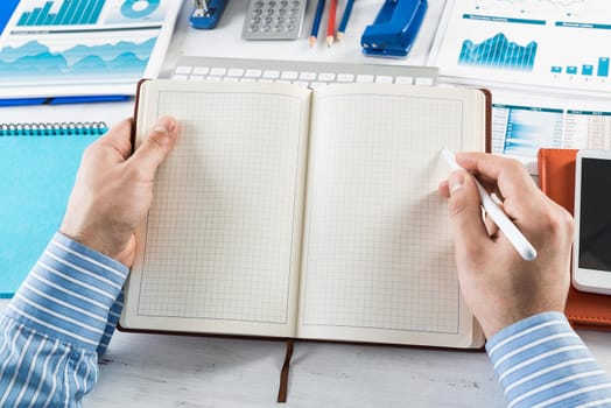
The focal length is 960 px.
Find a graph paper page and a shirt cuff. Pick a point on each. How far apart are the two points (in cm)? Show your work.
Graph paper page: at (385, 215), depth: about 80.3 cm
Shirt cuff: at (69, 293), depth: about 76.7 cm
Difference across the image: about 26.3 cm
Depth difference = 80.3 - 76.7 = 3.6 cm
Straight-line distance = sqrt(difference across the image^2 + depth difference^2) = sqrt(26.3^2 + 3.6^2) = 26.5 cm
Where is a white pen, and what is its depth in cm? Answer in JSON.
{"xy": [497, 215], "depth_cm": 72.8}
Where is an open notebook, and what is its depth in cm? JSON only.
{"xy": [303, 213], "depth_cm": 81.7}
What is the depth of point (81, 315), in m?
0.767
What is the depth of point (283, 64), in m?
0.950
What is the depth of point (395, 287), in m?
0.786
